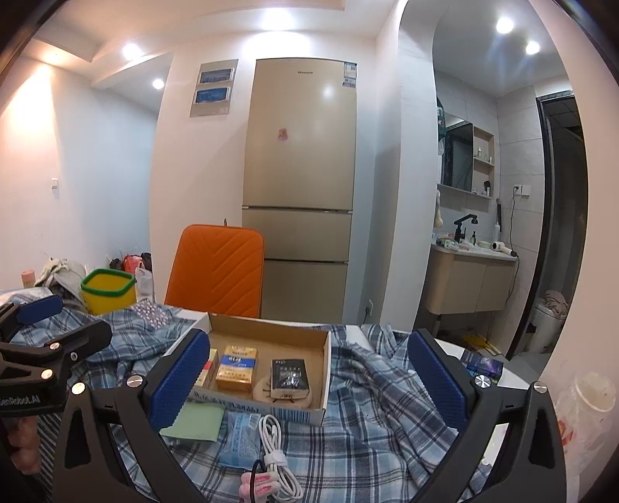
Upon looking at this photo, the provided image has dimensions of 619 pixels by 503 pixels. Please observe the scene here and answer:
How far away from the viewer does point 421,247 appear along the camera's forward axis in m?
1.197

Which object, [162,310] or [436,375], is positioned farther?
[162,310]

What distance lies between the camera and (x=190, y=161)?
56.98 inches

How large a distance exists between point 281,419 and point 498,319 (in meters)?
2.057

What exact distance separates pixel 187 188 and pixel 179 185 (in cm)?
7.1

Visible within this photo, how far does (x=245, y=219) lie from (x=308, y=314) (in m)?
0.566

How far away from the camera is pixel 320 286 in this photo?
3.794 feet

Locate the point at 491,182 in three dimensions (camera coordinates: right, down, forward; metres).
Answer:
(1.536, -0.659, 1.483)

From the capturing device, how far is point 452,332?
1790mm

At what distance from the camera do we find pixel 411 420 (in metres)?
0.230

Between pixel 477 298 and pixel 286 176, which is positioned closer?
pixel 286 176

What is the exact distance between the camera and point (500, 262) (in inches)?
47.90

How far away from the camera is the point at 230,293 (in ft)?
2.287

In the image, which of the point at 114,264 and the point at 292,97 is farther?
the point at 114,264

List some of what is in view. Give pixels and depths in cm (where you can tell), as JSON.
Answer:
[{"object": "blue-gold pack", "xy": [237, 368], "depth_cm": 31.9}, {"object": "white cable", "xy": [277, 464]}, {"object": "black pack", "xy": [289, 373], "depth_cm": 29.1}, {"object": "blue packet", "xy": [242, 437], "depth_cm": 19.0}, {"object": "cardboard box", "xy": [267, 329], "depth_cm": 41.8}, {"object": "green card", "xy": [194, 422], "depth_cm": 20.8}]

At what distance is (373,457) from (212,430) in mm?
183

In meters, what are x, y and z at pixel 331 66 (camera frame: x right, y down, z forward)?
(0.110, -0.970, 0.889)

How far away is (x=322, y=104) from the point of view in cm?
94.6
